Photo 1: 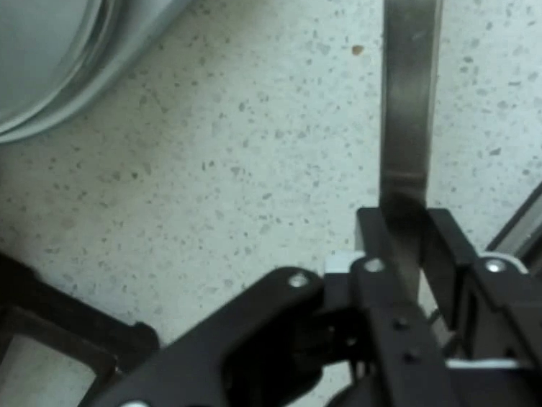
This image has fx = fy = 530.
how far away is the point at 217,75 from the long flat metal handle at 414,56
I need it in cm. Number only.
8.8
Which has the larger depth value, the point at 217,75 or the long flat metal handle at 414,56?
point at 217,75
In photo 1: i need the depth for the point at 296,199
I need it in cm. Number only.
22.7
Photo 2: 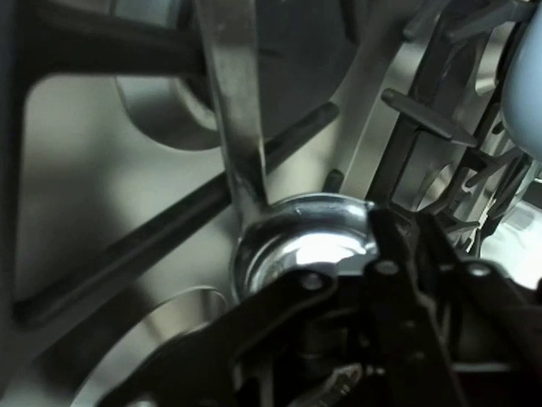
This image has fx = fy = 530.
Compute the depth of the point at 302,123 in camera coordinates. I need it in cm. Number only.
17.9
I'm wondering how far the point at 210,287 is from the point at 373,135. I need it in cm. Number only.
15.3
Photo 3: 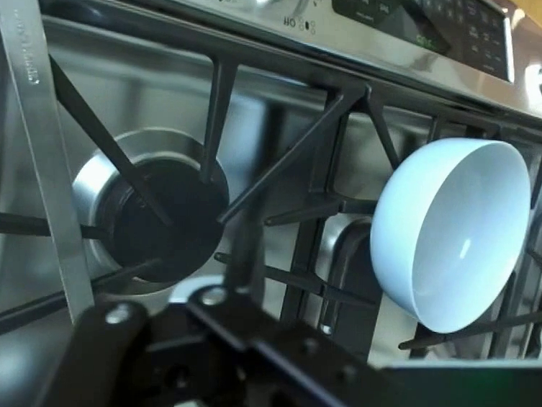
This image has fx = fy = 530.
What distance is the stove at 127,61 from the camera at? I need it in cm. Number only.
35.0
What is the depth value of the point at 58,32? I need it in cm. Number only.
31.6
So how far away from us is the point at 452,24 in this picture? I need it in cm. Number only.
52.0
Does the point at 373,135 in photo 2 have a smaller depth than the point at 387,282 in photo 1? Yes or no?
no
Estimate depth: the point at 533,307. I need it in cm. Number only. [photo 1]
10.2
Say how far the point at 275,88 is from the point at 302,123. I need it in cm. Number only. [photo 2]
3.2
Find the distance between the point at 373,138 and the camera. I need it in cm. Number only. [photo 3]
49.0
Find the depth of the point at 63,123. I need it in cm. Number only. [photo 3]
35.1
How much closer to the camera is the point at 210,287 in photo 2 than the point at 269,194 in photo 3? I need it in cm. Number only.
8.5
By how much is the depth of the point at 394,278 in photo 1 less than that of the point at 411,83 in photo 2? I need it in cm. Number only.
19.7
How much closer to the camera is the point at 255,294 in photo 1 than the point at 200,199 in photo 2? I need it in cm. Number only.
3.3
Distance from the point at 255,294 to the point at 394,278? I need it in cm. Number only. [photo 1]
3.3
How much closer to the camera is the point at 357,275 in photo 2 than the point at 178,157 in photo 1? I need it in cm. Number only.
9.0
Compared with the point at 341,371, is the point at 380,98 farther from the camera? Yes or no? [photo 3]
yes
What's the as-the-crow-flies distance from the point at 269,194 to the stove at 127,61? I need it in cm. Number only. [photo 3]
14.7
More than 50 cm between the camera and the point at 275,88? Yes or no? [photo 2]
no
